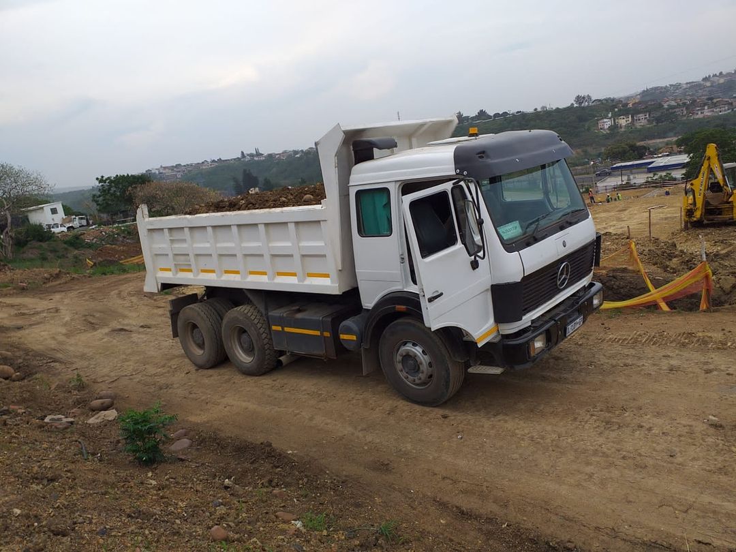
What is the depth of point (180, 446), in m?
6.027
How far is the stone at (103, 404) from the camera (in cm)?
743.0
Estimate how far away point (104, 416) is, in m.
7.031
